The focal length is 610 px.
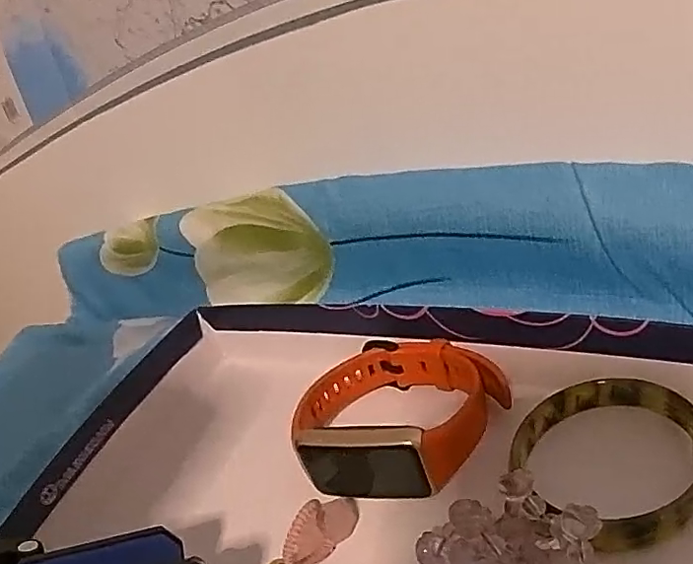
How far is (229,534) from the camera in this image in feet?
0.627

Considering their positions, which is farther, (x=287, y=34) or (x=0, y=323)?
(x=0, y=323)

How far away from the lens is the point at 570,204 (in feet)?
0.804

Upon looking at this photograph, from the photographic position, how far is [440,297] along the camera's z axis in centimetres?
29.7

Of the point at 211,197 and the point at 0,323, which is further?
the point at 0,323

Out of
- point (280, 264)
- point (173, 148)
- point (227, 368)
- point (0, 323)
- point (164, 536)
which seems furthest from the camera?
point (0, 323)

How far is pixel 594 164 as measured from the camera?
24.8cm

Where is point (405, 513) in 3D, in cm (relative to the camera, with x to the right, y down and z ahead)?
(1.7, 6.9, 17.0)

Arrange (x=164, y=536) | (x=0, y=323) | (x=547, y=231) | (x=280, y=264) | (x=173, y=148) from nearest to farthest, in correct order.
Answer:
(x=164, y=536) → (x=547, y=231) → (x=280, y=264) → (x=173, y=148) → (x=0, y=323)

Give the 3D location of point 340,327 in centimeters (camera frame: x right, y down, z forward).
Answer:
(-0.2, 1.8, 24.1)

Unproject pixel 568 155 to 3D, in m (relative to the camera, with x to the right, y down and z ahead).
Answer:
(0.095, -0.061, 0.257)

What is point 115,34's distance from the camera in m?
0.368

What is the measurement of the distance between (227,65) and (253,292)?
14.3 cm

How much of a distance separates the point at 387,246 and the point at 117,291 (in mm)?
269

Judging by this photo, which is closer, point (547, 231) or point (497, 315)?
point (497, 315)

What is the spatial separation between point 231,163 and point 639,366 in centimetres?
28.3

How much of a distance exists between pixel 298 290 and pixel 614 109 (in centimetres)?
20.5

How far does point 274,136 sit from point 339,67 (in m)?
0.064

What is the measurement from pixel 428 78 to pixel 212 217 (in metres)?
0.173

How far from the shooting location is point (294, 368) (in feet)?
0.852

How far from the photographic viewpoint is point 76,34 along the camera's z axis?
0.387 metres

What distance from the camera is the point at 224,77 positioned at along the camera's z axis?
0.342m

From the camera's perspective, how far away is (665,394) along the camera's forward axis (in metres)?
0.163
